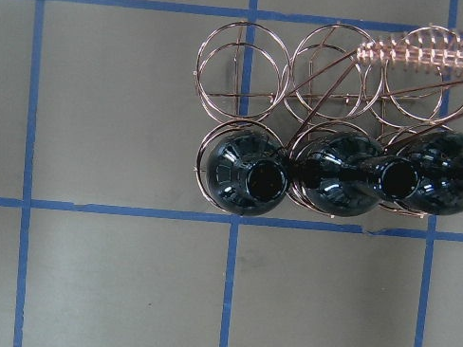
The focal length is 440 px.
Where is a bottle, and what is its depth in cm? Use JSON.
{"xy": [344, 173], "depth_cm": 33.1}
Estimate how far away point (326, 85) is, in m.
0.514
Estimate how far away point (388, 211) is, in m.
0.524
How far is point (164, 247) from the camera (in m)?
0.519
